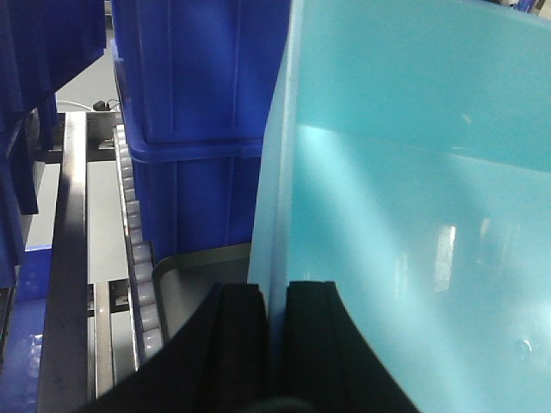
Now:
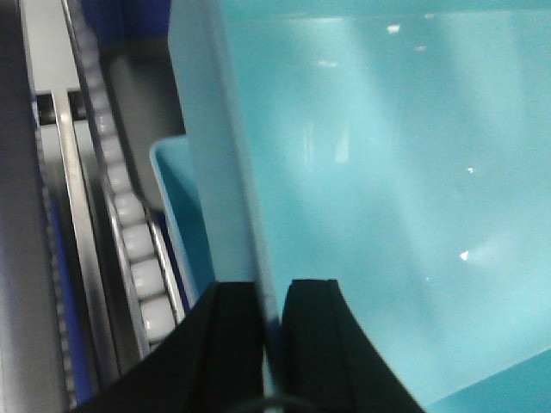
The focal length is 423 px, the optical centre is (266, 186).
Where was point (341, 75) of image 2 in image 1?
[395, 333]
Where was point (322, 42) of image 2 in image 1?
[374, 303]
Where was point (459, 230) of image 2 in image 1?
out of view
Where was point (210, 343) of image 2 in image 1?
on the gripper
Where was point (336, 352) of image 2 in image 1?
on the gripper
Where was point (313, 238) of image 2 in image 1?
out of view
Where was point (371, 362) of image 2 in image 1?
on the gripper
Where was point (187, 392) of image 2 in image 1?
on the gripper
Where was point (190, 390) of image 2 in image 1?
on the gripper
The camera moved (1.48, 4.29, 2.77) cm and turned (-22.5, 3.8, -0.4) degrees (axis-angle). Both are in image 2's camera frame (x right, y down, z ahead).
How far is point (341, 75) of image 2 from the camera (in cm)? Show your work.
Same point in image 1: (395, 333)
Lens distortion: small
With the camera's turn undone = (395, 333) rotated by (22.5, -3.8, 0.4) degrees = (358, 161)
Parallax in y = 161 - 75 = 86 px
Pixels from centre = 161 - 186 = -25 px
Depth = (focal length · move down - pixels from centre · move ahead) / parallax = (423 · 4.29 - (-25) · 2.77) / 86 = (1814.67 - (-69.25)) / 86 = 1883.92 / 86 = 21.9 cm
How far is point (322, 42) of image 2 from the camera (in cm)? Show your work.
Same point in image 1: (374, 303)
Lens distortion: small
With the camera's turn undone = (374, 303) rotated by (22.5, -3.8, 0.4) degrees = (341, 134)
Parallax in y = 134 - 42 = 92 px
Pixels from centre = 134 - 186 = -52 px
Depth = (focal length · move down - pixels from centre · move ahead) / parallax = (423 · 4.29 - (-52) · 2.77) / 92 = (1814.67 - (-144.04)) / 92 = 1958.71 / 92 = 21.3 cm
